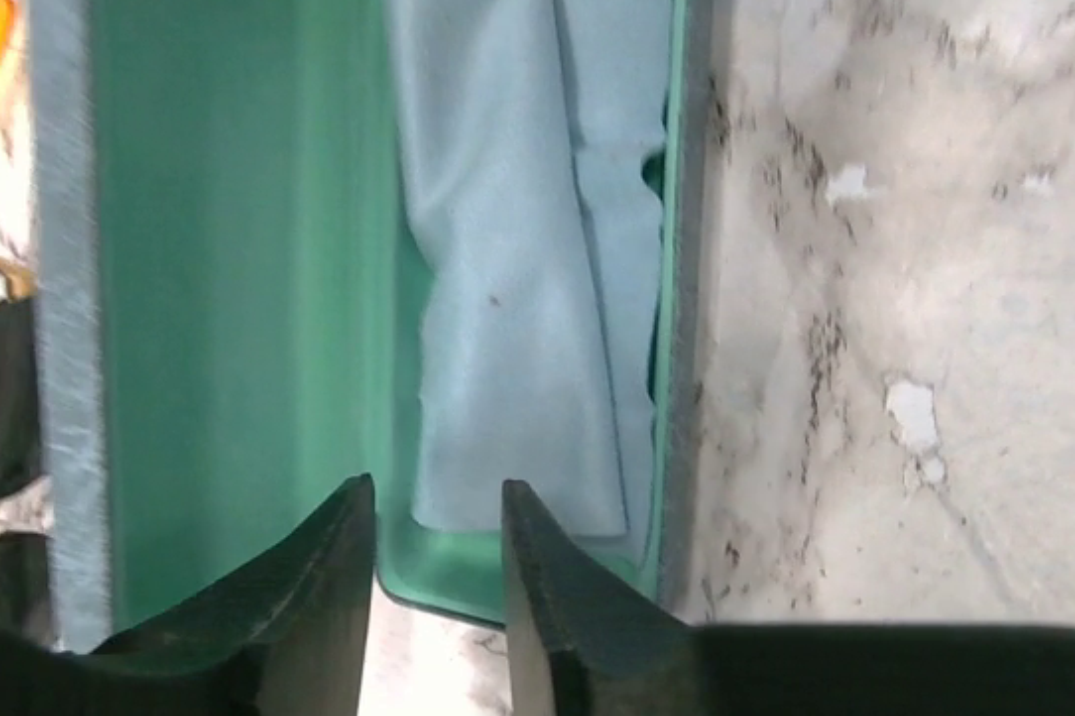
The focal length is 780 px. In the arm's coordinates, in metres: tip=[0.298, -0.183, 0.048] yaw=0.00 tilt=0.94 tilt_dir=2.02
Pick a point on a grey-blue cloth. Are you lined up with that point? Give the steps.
Grey-blue cloth: pixel (530, 22)
Going straight down, the gripper lands at: (492, 482)
Error right in the picture ~ 0.013 m
Error up in the picture ~ 0.091 m
Picture right, in the arm's axes = (cos(yaw), sin(yaw)) = (cos(0.00), sin(0.00)) = (1.000, 0.000)
Picture up, in the arm's axes = (-sin(yaw), cos(yaw)) = (0.000, 1.000)
Move = error right * picture right + error up * picture up = 0.013 * (1.000, 0.000) + 0.091 * (0.000, 1.000) = (0.013, 0.091) m
Goal = tip + move = (0.298, -0.183) + (0.013, 0.091) = (0.311, -0.092) m
Length of the move = sqrt(0.013**2 + 0.091**2) = 0.092 m
Lined up (within 0.02 m)? 0.092 >= 0.02, so no
